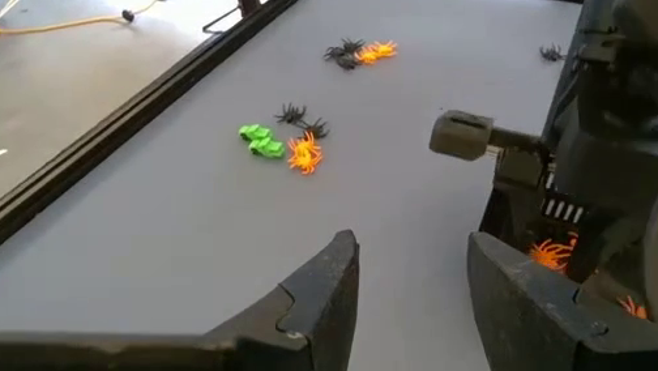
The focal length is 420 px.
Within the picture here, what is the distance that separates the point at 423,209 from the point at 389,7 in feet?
1.180

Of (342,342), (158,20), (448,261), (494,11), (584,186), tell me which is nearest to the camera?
(342,342)

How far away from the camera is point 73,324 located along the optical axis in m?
0.311

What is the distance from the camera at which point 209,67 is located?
1.692 ft

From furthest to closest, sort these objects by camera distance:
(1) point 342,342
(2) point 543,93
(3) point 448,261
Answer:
1. (2) point 543,93
2. (3) point 448,261
3. (1) point 342,342

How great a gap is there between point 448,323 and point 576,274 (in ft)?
0.285

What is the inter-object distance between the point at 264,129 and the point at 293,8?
276 millimetres

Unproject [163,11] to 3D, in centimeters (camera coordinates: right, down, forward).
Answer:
(-98.6, -104.9, 260.7)

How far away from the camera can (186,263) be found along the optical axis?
33.6 cm

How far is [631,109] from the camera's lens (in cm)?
17.9

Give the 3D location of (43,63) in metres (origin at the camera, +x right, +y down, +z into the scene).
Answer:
(-1.503, -0.647, 2.343)

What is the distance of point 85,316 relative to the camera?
0.314 metres

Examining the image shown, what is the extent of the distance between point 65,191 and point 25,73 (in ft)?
7.773

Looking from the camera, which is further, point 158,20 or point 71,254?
point 158,20

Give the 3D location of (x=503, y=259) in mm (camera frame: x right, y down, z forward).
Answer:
(36, 15, 84)

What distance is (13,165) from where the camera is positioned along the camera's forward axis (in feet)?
5.937

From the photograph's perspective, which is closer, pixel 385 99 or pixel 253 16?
pixel 385 99

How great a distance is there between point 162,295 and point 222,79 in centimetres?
27.6

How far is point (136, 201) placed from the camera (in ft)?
1.265

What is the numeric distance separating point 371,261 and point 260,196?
0.117 meters

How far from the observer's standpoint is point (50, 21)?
8.666 ft

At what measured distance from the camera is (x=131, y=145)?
44.1cm

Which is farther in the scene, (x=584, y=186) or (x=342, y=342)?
(x=584, y=186)
